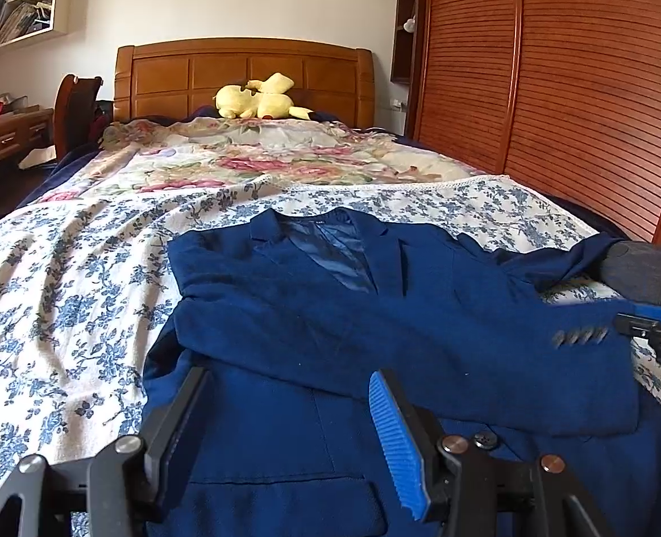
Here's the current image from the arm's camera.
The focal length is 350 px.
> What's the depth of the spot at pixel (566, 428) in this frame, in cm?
21.5 centimetres
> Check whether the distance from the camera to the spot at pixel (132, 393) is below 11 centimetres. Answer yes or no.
no
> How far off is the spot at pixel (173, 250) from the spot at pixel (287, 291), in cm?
16.9 centimetres
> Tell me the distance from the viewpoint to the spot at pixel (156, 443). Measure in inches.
2.7 inches
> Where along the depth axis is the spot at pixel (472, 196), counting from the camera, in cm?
82.8 centimetres
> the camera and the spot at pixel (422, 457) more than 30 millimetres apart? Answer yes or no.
yes
